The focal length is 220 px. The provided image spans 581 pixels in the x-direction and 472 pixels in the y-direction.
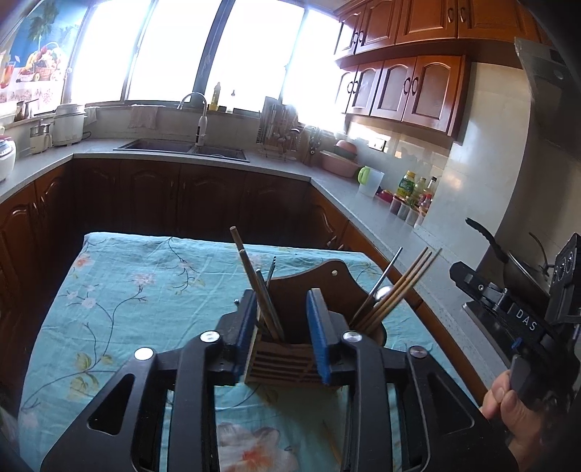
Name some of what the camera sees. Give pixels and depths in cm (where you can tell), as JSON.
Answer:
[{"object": "sink", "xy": [182, 147]}, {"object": "teal floral cloth", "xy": [127, 291], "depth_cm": 32.6}, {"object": "stove pan", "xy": [508, 261]}, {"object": "wooden utensil holder", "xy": [280, 363], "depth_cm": 22.6}]

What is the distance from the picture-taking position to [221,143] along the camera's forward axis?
146.9 cm

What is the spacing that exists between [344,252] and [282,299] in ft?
1.49

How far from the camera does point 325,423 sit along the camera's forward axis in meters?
0.22

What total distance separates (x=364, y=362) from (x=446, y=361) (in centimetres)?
49.1

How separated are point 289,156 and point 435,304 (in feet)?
4.45

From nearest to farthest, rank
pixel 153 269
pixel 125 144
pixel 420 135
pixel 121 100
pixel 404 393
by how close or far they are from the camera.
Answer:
pixel 404 393 < pixel 153 269 < pixel 420 135 < pixel 125 144 < pixel 121 100

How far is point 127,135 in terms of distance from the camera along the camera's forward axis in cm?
125.0

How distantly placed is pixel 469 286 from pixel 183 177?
3.907 feet

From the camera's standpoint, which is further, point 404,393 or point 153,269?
point 153,269

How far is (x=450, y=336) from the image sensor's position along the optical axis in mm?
377

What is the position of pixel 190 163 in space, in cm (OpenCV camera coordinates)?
(-45.5, -38.1, 103.5)

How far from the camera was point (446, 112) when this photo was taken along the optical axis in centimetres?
61.8

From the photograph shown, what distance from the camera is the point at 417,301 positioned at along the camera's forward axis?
50.8 centimetres

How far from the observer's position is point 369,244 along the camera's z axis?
727 millimetres

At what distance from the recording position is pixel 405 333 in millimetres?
401

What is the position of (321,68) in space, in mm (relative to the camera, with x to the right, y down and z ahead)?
(356, -1459, 1495)
